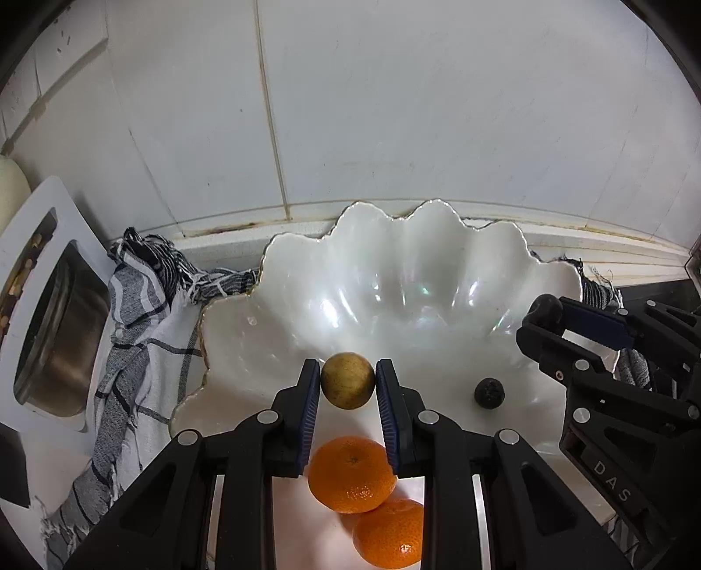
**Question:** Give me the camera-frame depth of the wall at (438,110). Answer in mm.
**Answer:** 141

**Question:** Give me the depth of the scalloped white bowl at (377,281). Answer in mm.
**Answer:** 193

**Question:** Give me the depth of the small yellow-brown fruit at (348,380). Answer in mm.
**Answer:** 110

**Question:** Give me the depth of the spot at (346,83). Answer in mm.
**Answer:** 126

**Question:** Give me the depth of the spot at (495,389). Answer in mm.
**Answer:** 155

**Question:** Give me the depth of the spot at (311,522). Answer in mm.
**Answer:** 109

